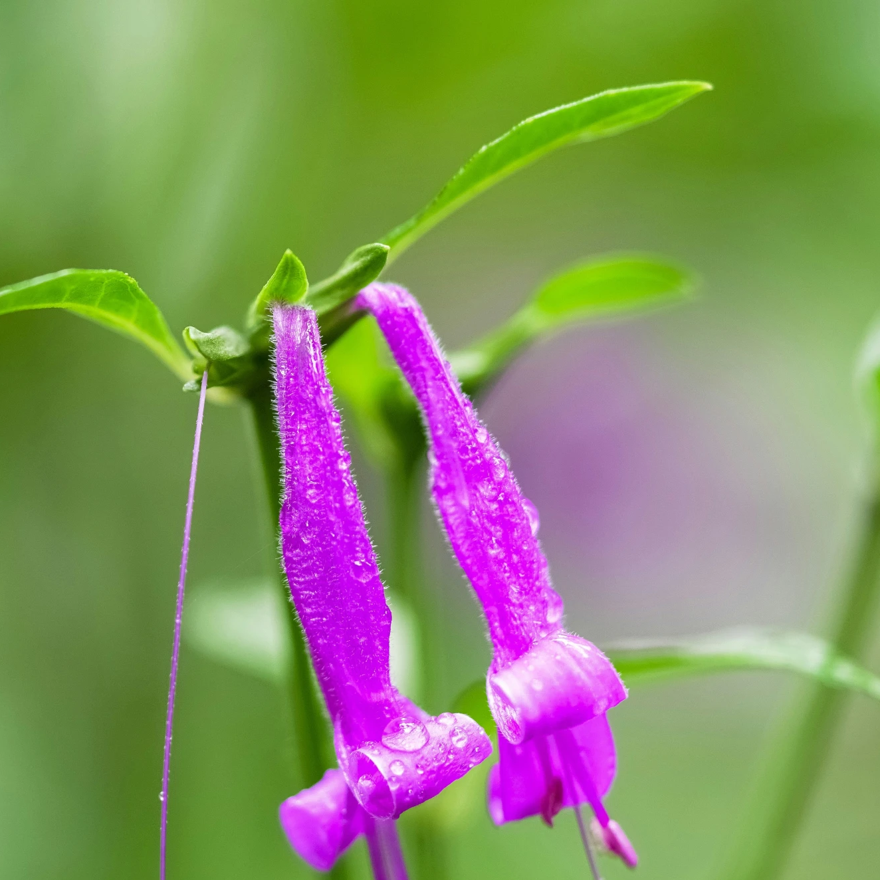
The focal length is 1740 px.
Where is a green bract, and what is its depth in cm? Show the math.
Location: (540, 144)
Edges: (384, 238), (709, 85)
Apparent size = √((709 − 384)² + (238 − 85)²) = 359 px
True size ≈ 2.2 cm
Distance = focal length × true size / apparent size = 1740 × 2.2 / 359 = 10.7 cm
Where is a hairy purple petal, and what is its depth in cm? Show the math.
Location: (348, 595)
Edges: (273, 310), (409, 806)
Apparent size = √((409 − 273)² + (806 − 310)²) = 514 px
True size ≈ 3.2 cm
Distance = focal length × true size / apparent size = 1740 × 3.2 / 514 = 10.8 cm
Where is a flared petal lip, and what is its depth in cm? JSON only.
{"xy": [322, 820], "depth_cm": 10.6}
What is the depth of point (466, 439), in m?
0.116
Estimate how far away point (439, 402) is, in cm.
11.5
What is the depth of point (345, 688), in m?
0.109
